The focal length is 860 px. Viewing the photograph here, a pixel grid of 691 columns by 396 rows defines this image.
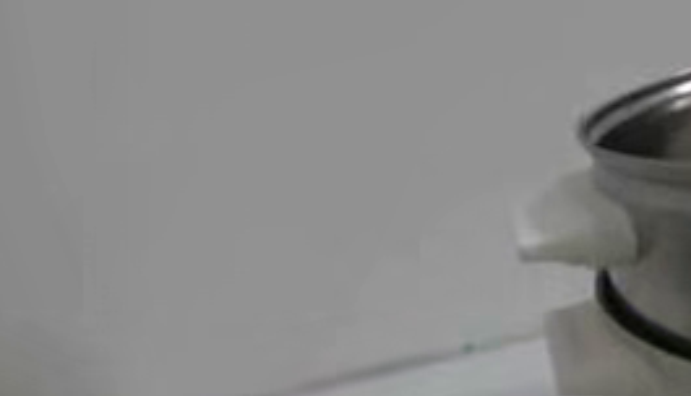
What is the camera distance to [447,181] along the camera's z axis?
688mm

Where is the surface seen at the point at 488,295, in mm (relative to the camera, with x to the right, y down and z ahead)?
(121, 82, 707)

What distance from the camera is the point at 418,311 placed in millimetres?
709

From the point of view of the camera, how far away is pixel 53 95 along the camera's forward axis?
0.674 m

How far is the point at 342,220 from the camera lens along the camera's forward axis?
0.694m

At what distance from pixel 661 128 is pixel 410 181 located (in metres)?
0.285

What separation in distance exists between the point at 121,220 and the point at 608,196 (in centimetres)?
45.9

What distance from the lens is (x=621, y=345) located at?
338mm

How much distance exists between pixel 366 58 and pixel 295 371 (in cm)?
26.2

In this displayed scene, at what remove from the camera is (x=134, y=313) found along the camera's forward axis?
70.7 cm

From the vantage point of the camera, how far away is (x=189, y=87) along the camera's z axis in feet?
2.209

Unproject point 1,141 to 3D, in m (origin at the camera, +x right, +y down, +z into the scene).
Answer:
(-0.258, -0.040, 0.681)

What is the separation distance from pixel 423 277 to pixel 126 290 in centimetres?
24.0

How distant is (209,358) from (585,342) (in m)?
0.422

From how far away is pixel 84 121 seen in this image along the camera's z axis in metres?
0.678

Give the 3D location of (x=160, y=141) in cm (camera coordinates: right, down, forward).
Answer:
(-14.0, -4.0, 68.1)

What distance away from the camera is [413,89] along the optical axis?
674 millimetres

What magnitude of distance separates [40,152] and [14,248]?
80mm
